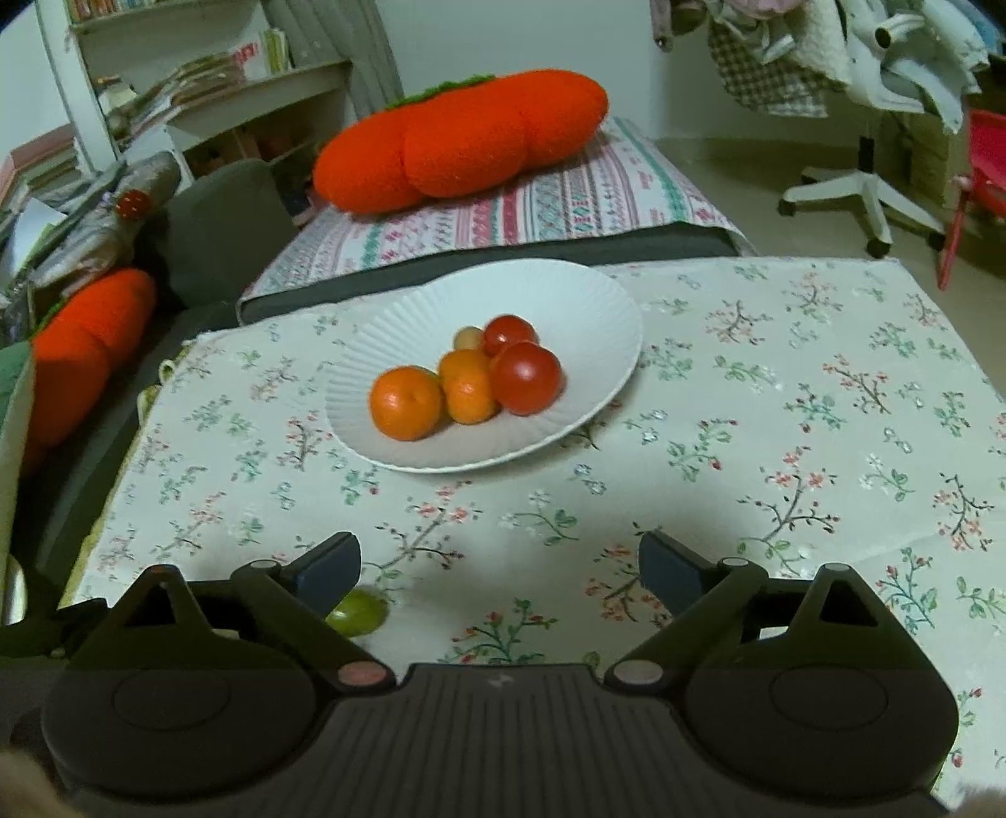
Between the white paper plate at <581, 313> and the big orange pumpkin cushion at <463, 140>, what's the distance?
9 in
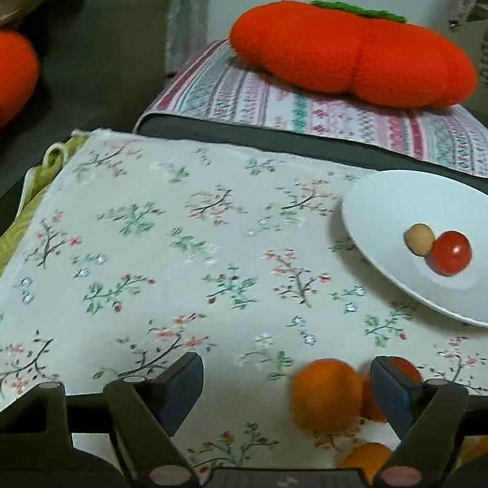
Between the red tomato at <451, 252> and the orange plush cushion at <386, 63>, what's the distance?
10 in
